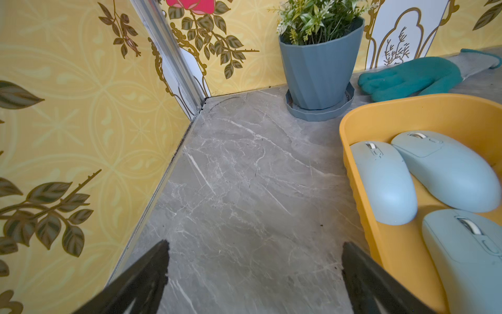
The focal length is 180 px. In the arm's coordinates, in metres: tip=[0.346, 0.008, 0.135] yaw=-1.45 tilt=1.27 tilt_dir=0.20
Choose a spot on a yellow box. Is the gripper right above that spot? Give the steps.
Yellow box: pixel (427, 108)
Where the gripper would land: (282, 295)
Offset right in the image ~ 0.212 m
Offset up in the image ~ 0.162 m
Image right, in the arm's axes = (cos(yaw), sin(yaw)) = (cos(-1.45), sin(-1.45)) = (0.121, -0.993)
Image up, in the arm's axes = (-sin(yaw), cos(yaw)) = (0.993, 0.121)
Move = offset right * image right + offset up * image up = 0.212 * (0.121, -0.993) + 0.162 * (0.993, 0.121) = (0.187, -0.191) m
Goal = tip + move = (0.346, 0.008) + (0.187, -0.191) = (0.533, -0.183) m
Length of the move = sqrt(0.187**2 + (-0.191)**2) = 0.267 m
Lined up (within 0.02 m)? 0.267 >= 0.02, so no
